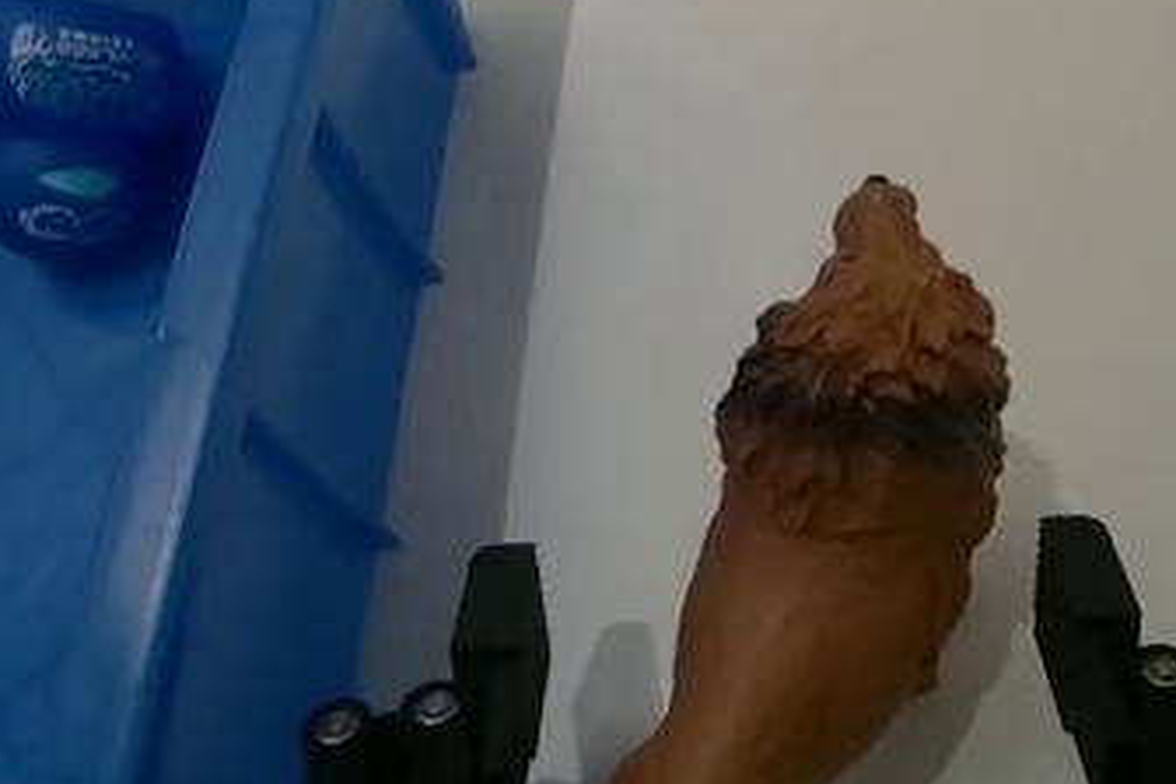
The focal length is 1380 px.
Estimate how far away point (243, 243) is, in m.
0.16
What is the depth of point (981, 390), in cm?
15.3
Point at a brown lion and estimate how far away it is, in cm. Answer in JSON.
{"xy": [827, 565], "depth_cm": 15.0}
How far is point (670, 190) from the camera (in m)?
0.24
